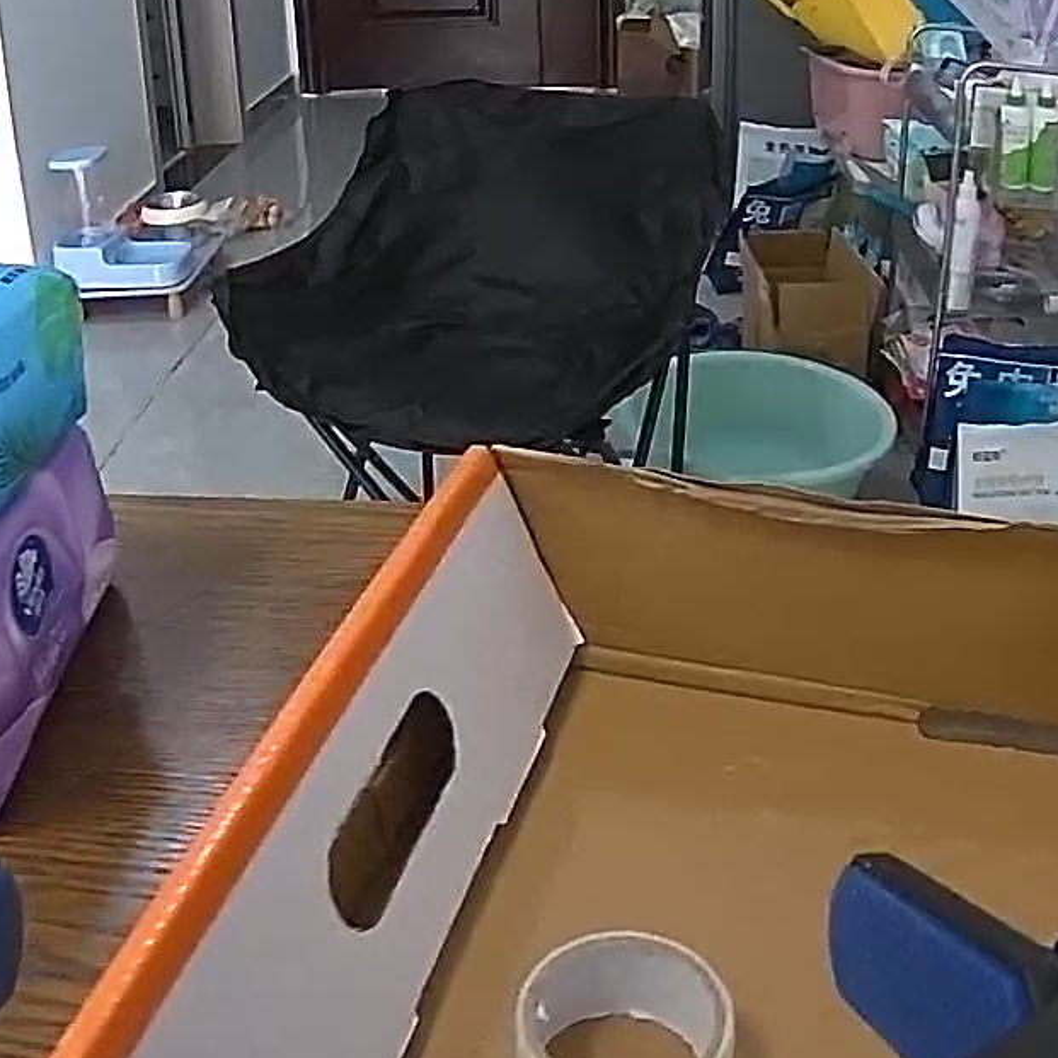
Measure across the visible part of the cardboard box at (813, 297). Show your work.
Real size ≈ 24.1 cm
Edge pixels: (743, 283), (882, 312)
Size in pixels = √((882 − 743)² + (312 − 283)²) = 142 px
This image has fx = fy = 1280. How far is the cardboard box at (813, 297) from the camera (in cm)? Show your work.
Depth = focal length × real size / size in pixels = 1280 × 24.1 / 142 = 217.2 cm
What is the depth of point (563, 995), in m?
0.261
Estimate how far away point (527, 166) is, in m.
1.558
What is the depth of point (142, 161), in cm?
323.7
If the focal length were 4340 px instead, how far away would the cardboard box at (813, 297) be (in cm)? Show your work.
Depth = focal length × real size / size in pixels = 4340 × 24.1 / 142 = 736.6 cm
